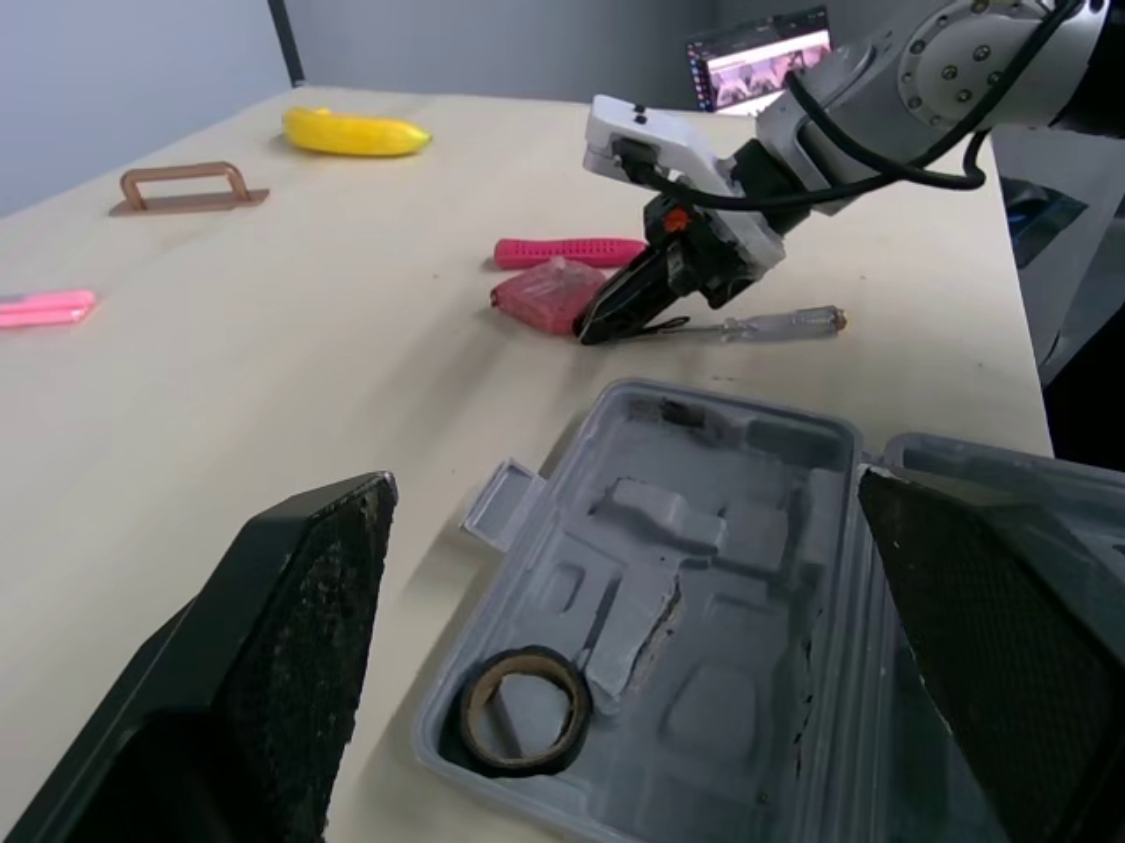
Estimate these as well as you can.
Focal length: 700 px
For a two-finger grasp, how wide is the black tape roll, in millimeters? 41mm
Estimate depth: the black tape roll. I need it in millimeters. 227mm
Which of these two is further from the camera: the ribbed pink handle near (603, 253), the tool case near (693, 557)? The ribbed pink handle
